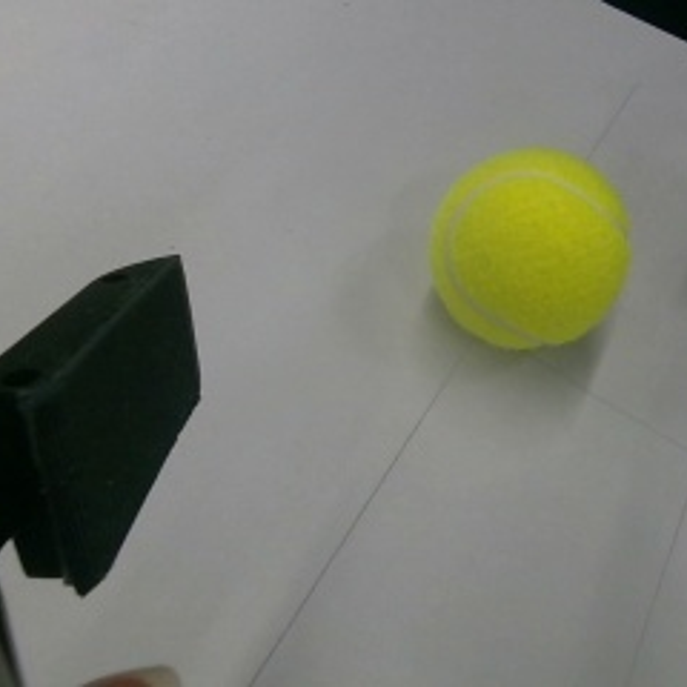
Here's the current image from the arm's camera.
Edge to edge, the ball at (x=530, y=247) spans 6.2 centimetres.
